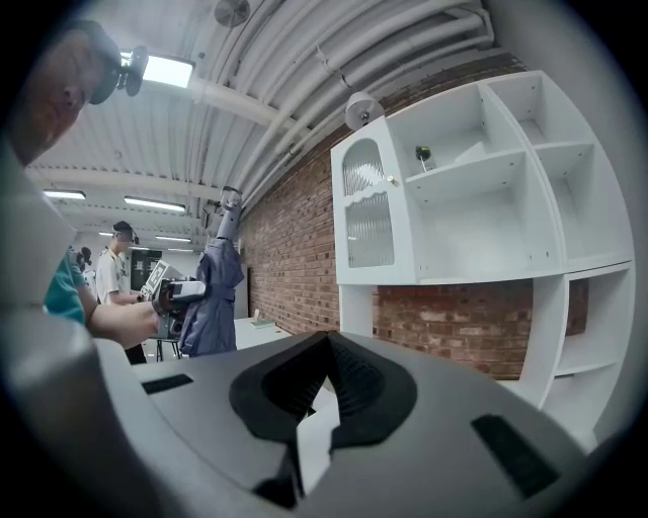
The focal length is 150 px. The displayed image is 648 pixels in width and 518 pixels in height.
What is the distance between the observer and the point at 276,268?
167.0 centimetres

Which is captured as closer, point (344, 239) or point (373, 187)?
point (373, 187)

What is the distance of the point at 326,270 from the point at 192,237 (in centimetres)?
516.2

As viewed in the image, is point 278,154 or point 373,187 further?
point 278,154

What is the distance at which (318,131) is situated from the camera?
108.1 cm

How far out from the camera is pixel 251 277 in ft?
7.639

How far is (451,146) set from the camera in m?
0.425

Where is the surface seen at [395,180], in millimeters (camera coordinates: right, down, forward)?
(217, -259, 427)

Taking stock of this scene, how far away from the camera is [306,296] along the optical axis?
1.266 meters

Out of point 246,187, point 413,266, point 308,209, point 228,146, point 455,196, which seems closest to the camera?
point 413,266

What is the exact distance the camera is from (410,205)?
0.426m

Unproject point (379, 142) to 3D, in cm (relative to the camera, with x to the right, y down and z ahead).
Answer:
(19.4, -44.3, 46.3)

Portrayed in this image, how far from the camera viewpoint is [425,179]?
0.387 m

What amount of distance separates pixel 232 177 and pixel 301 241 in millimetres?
2050

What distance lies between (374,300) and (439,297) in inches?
13.46

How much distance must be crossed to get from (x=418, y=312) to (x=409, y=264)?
15.53 inches

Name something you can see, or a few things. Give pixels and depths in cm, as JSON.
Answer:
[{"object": "umbrella", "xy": [215, 294], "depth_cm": 22.3}]

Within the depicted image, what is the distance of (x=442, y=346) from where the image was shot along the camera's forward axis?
545 millimetres
